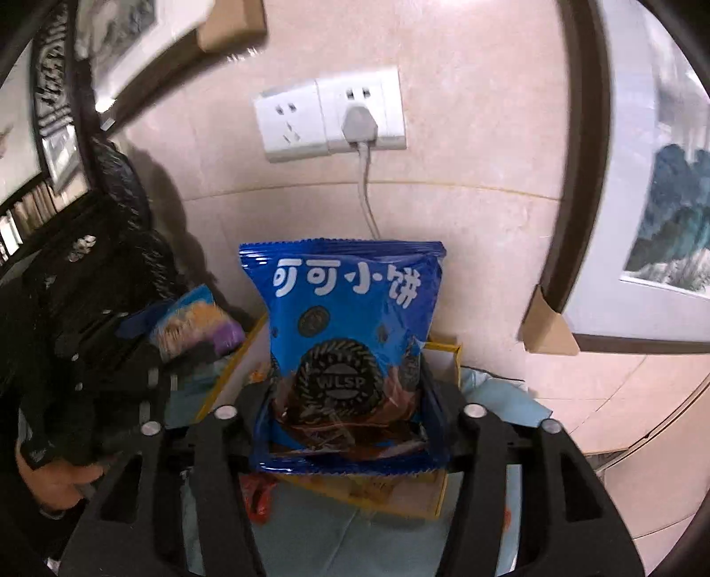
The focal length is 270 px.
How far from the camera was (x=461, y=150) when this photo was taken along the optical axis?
236 millimetres

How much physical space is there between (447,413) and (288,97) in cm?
31.9

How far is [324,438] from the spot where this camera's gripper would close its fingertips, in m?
0.050

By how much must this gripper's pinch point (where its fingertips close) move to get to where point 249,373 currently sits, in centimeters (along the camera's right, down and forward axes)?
(-17.3, 10.2, 28.7)

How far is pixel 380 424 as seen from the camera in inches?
3.32

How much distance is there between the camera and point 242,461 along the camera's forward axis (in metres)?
0.061

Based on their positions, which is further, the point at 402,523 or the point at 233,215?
the point at 233,215

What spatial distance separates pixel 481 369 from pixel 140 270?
0.696 m

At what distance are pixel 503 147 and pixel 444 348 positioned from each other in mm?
269

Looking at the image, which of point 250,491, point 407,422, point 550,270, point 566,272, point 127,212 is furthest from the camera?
point 127,212

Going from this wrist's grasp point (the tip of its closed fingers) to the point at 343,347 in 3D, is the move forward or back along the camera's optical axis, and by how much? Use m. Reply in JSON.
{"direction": "back", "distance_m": 0.046}

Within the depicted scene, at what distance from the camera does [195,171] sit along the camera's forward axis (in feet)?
1.157

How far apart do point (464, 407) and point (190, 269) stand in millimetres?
617

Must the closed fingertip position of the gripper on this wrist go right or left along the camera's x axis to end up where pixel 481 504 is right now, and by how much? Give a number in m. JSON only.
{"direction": "right", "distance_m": 0.027}

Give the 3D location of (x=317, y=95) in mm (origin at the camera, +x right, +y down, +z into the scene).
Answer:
(-37, -206, 234)

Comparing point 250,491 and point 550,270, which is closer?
point 550,270

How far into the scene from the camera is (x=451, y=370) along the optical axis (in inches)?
14.11

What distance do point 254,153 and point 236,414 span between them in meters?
0.332

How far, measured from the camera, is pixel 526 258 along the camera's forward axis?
28.6 cm

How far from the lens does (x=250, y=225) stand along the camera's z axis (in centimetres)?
39.5

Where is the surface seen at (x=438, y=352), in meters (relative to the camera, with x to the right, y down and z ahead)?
(0.124, 0.090, 0.377)

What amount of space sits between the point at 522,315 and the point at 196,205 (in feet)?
1.809

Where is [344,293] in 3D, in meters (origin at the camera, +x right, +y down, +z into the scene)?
(-0.003, 0.001, 0.086)

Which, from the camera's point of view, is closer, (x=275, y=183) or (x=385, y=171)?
(x=385, y=171)

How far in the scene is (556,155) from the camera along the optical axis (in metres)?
0.196

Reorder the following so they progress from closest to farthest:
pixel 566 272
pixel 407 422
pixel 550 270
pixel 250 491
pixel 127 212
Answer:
pixel 407 422, pixel 566 272, pixel 550 270, pixel 250 491, pixel 127 212

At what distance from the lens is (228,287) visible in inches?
20.69
